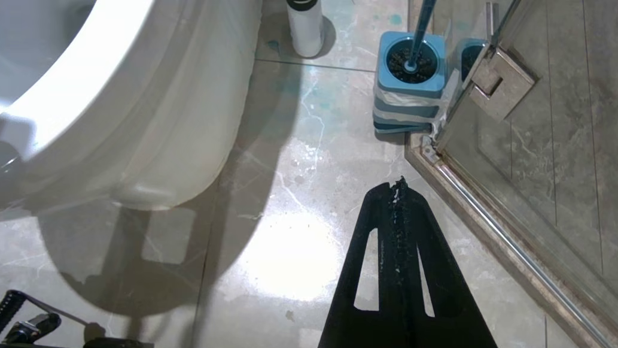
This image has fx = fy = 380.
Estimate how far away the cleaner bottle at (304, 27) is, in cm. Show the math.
True size: about 6.0 cm
Edge pixels: (290, 29), (323, 26)
Size in the image = sqrt((323 - 290)^2 + (29 - 26)^2) = 33 px
Distance from the camera = focal length * true size / size in the image = 380 * 6.0 / 33 = 69.1 cm
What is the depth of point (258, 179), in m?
0.704
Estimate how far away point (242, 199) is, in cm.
69.2
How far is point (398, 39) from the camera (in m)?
0.593
